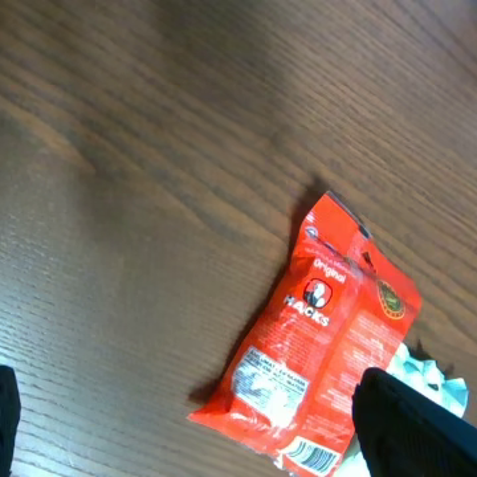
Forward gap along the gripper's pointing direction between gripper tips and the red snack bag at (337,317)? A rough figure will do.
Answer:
The red snack bag at (337,317): 145 millimetres.
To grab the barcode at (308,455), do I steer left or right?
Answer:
Right, that's it.
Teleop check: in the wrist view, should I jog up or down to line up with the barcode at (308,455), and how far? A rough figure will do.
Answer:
168 millimetres down.
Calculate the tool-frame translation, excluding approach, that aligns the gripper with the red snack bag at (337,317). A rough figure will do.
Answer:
The gripper should go 95 millimetres to the right and 87 millimetres down.
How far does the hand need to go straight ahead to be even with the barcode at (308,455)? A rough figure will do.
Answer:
The barcode at (308,455) is 112 millimetres ahead.
